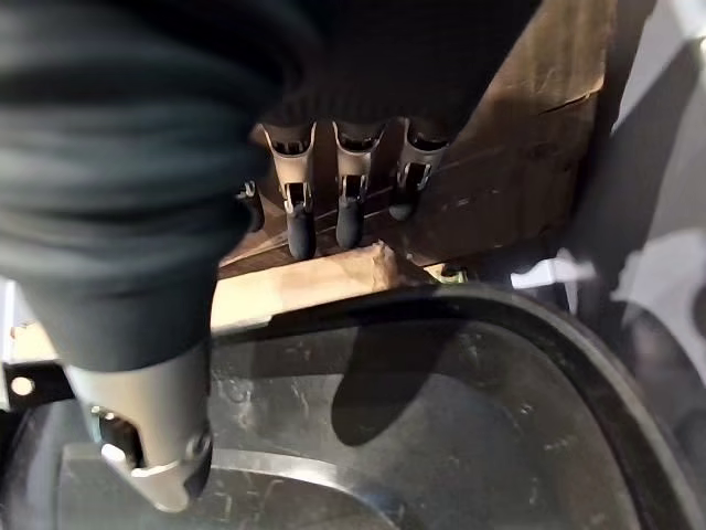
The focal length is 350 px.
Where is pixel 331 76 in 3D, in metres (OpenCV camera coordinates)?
(-0.001, -0.040, 0.068)

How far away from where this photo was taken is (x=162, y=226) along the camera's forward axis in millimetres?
51

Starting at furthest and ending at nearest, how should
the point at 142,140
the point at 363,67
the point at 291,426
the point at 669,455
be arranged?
the point at 291,426, the point at 669,455, the point at 363,67, the point at 142,140

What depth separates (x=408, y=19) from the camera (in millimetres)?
57

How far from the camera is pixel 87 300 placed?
52mm

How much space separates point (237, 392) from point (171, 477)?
0.187 ft

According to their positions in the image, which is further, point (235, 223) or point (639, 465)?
point (639, 465)

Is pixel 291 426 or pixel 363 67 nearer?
pixel 363 67

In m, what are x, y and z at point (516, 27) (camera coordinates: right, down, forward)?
(0.032, -0.046, 0.063)

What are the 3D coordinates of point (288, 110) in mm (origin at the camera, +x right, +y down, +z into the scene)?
(-11, -39, 81)

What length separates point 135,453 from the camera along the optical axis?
7.6 centimetres

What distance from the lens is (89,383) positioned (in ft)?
0.212

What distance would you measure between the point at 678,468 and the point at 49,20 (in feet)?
0.499

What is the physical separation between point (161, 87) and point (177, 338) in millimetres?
41

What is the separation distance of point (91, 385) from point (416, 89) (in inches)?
3.50

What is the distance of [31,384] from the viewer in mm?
136

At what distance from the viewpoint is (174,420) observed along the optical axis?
76 millimetres

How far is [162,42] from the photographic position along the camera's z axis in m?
0.038

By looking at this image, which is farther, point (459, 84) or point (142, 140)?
point (459, 84)

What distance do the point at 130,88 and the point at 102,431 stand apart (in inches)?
2.59

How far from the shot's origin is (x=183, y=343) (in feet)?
0.216

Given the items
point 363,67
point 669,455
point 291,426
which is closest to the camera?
point 363,67
